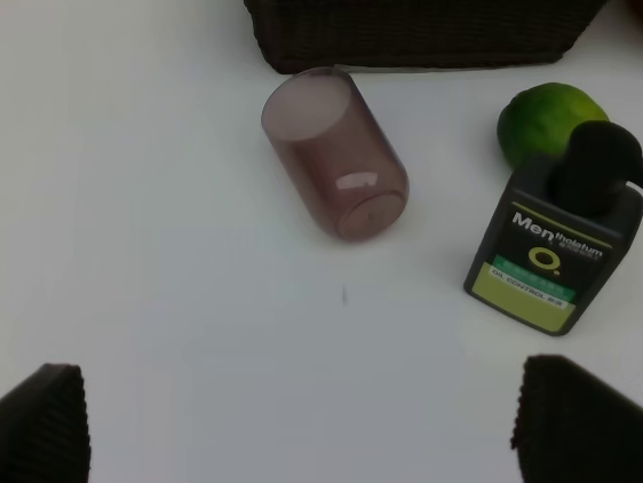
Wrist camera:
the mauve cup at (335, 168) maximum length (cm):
11.3
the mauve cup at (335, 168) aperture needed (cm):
6.0
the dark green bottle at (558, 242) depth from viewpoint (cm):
34.0
